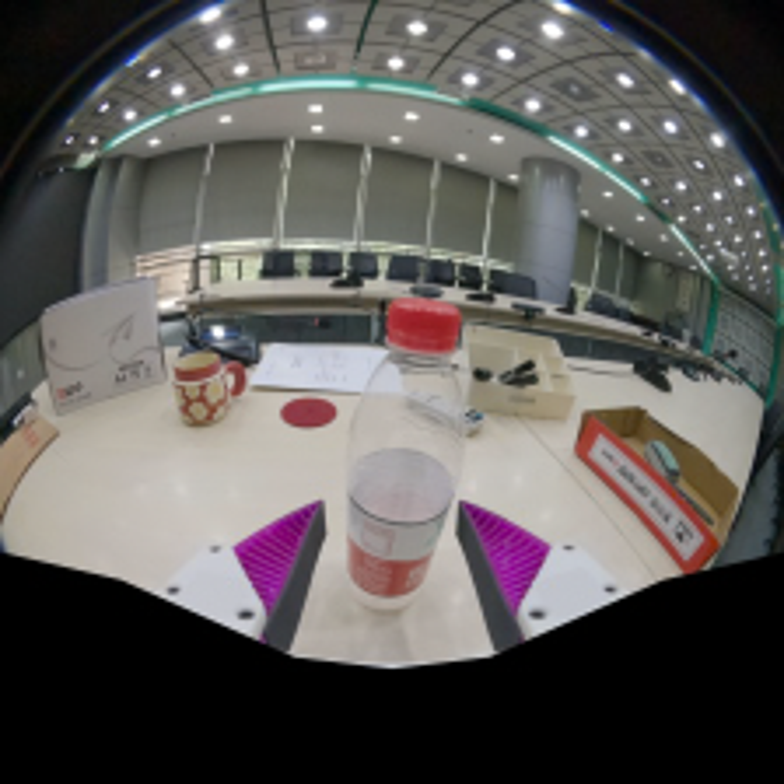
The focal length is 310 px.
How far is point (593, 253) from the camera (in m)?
6.029
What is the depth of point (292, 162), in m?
3.624
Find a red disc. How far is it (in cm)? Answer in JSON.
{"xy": [306, 411], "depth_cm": 47.1}
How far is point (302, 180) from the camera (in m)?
3.834
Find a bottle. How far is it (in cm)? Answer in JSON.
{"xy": [407, 425], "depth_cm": 13.1}
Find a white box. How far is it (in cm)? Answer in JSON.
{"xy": [495, 348], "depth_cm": 57.5}
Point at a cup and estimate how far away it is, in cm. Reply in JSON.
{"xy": [204, 386], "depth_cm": 37.3}
